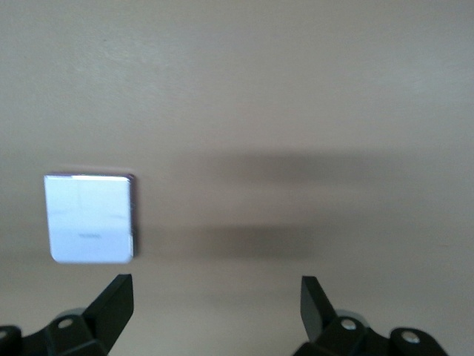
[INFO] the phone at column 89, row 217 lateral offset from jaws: left 128 mm
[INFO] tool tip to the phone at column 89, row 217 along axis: 105 mm
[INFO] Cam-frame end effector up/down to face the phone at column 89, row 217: up
